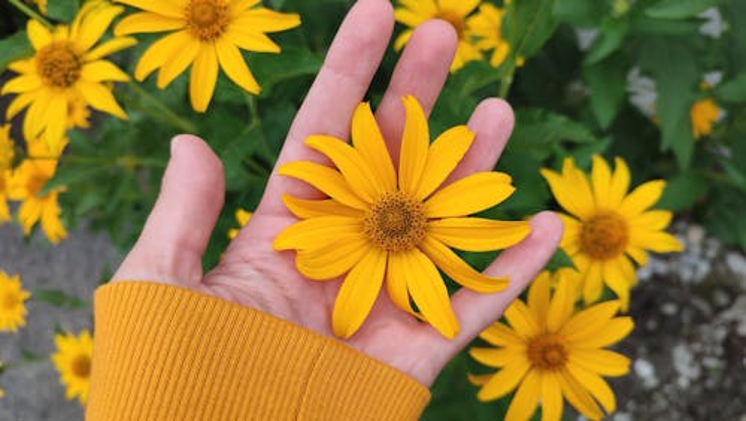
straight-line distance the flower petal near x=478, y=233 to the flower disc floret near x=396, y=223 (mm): 28
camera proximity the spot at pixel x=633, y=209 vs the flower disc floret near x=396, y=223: flower disc floret near x=396, y=223
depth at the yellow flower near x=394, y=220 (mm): 380
